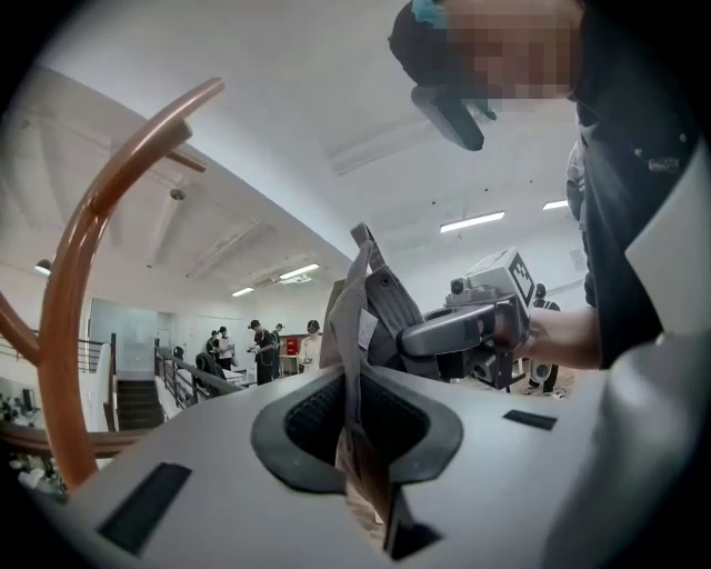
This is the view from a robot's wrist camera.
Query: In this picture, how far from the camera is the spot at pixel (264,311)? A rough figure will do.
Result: 5.10 m
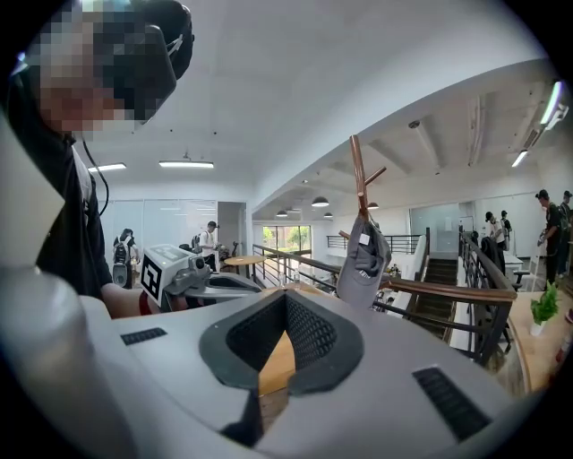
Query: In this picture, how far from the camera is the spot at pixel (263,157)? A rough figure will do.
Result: 3.29 m
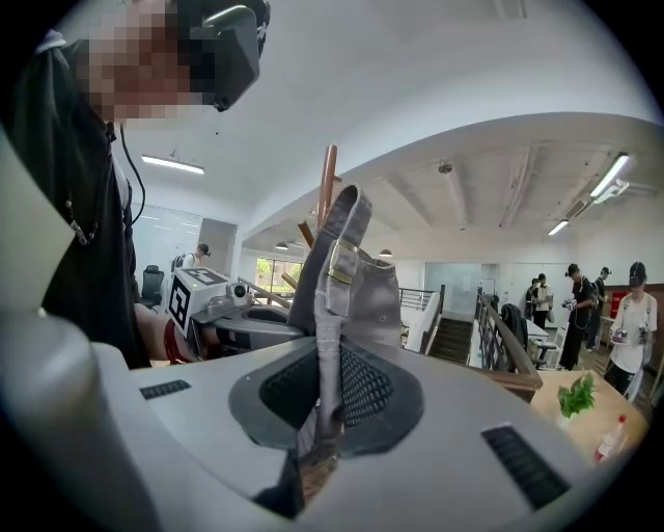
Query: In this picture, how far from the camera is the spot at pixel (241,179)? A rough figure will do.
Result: 3.35 m
